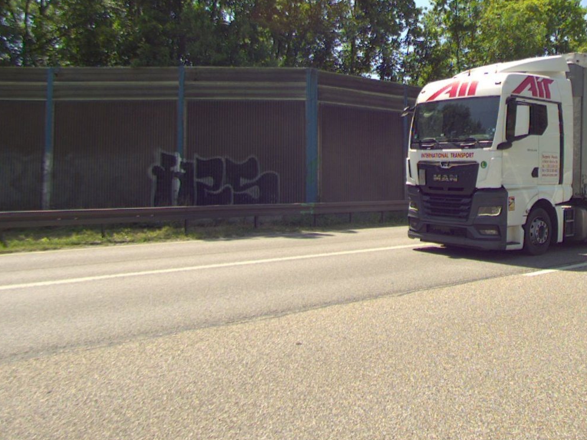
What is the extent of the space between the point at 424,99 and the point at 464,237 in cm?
303

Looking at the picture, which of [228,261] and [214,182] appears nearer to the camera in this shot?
[228,261]

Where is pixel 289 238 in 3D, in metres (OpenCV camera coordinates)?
(-0.07, 0.41, 14.19)

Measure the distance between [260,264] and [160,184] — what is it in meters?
9.61

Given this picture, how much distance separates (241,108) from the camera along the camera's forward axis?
60.6 ft

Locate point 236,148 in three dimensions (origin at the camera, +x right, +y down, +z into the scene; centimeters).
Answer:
(-174, -216, 1855)

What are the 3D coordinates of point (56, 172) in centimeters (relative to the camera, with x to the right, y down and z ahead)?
(-718, -145, 1882)

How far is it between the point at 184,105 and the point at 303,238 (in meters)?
6.93

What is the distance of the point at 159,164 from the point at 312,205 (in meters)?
5.23

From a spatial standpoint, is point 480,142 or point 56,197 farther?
point 56,197

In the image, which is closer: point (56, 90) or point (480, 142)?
point (480, 142)

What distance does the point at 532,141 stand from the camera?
34.6 feet

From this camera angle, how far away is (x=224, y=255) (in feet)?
36.4

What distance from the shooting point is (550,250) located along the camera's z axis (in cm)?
1148

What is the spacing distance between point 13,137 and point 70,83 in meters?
2.31

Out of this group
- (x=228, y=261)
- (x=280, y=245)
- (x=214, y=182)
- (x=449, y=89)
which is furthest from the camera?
(x=214, y=182)

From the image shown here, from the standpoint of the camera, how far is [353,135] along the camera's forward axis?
1936cm

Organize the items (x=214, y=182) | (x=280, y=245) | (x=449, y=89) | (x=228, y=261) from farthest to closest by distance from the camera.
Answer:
(x=214, y=182) > (x=280, y=245) > (x=449, y=89) > (x=228, y=261)

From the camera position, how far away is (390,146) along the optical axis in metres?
20.3

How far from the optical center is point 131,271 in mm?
9539

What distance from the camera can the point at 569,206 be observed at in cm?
1137

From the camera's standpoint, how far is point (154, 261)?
10468 mm

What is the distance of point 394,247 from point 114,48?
12.0 meters
